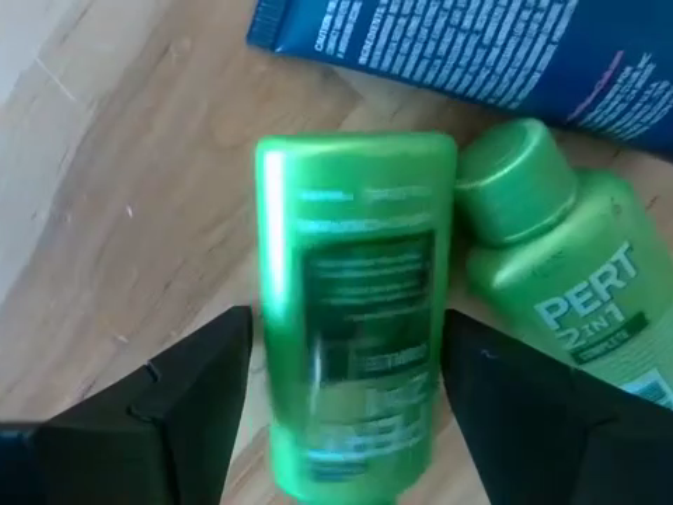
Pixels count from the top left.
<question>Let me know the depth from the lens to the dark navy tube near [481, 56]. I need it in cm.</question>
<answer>7.8 cm or so.</answer>
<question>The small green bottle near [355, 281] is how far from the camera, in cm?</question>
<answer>Approximately 7.4 cm.</answer>
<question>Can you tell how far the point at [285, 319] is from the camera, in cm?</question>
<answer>It's roughly 7.8 cm from the lens.</answer>
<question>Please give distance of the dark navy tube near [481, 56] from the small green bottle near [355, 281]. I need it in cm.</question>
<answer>Looks like 4.3 cm.</answer>
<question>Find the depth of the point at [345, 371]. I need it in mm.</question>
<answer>About 79 mm from the camera.</answer>
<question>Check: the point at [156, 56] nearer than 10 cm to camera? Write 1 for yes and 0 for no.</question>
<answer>1</answer>
